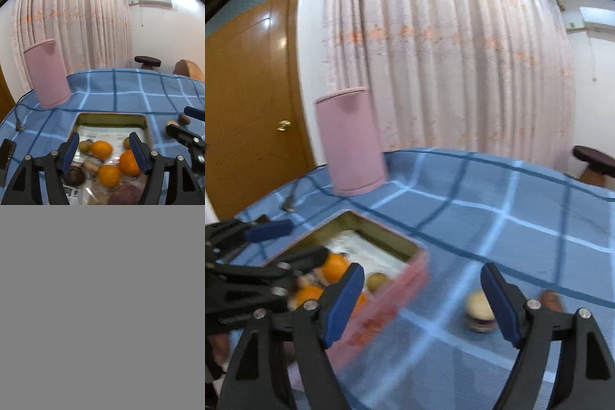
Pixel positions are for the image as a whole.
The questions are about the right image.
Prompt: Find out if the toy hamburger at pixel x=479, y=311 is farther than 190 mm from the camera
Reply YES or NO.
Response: NO

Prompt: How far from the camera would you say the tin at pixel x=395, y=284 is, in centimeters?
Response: Roughly 15.6 cm.

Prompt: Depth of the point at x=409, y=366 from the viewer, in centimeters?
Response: Its depth is about 12.1 cm.

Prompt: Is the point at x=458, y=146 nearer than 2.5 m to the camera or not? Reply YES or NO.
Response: YES

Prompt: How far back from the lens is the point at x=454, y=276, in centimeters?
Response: The camera is 20.3 cm from the point at x=454, y=276.

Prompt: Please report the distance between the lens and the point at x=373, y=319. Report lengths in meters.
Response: Close to 0.141 m.

